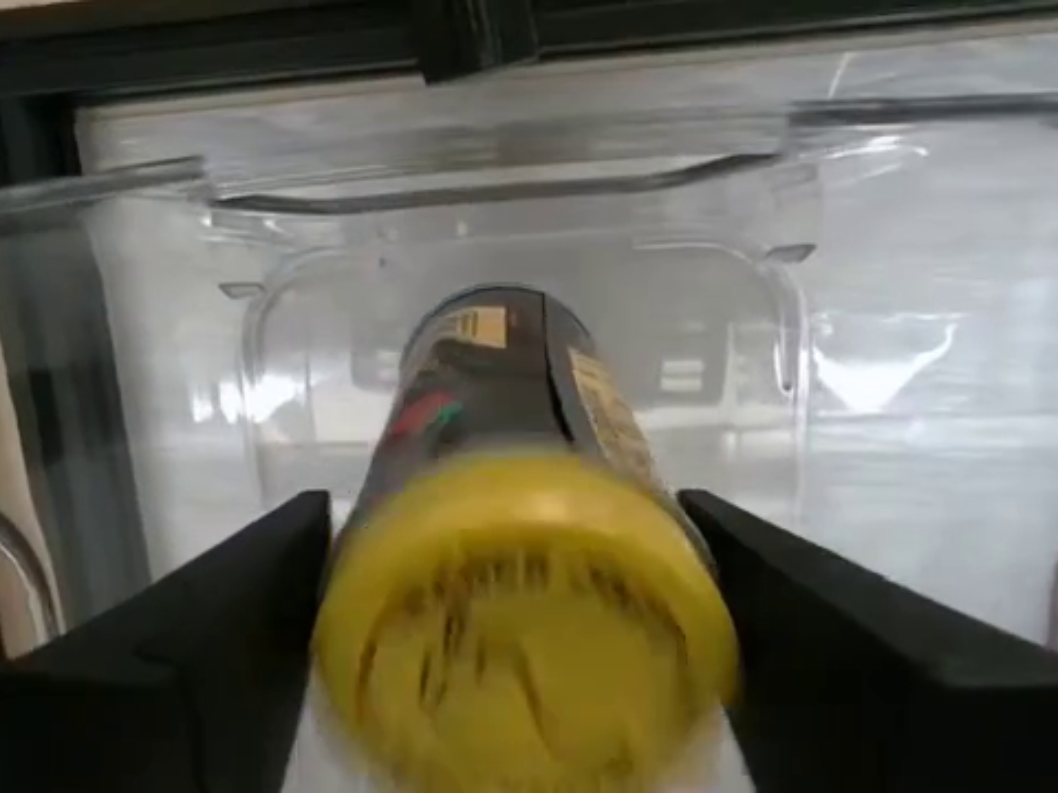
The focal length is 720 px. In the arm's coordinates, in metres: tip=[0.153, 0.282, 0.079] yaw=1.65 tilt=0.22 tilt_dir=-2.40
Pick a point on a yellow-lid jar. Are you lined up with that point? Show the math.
Yellow-lid jar: at (519, 584)
Spot straight below the gripper: (509, 527)
Gap right in the image ≈ 0.003 m
Gap up in the image ≈ 0.007 m (measured in the arm's xy plane; from this camera angle, the point appears below the landing spot)
Image right, in the arm's axes = (cos(yaw), sin(yaw)) = (cos(1.65), sin(1.65)) = (-0.079, 0.997)
Image up, in the arm's axes = (-sin(yaw), cos(yaw)) = (-0.997, -0.079)
Move = gap right · image right + gap up · image up = 0.003 · (-0.079, 0.997) + 0.007 · (-0.997, -0.079) = (-0.007, 0.002) m
New position = tip + move = (0.153, 0.282) + (-0.007, 0.002) = (0.146, 0.284) m
Length of the move = √((-0.007)² + 0.002²) = 0.007 m
Lined up (within 0.02 m)? 0.007 < 0.02, so yes
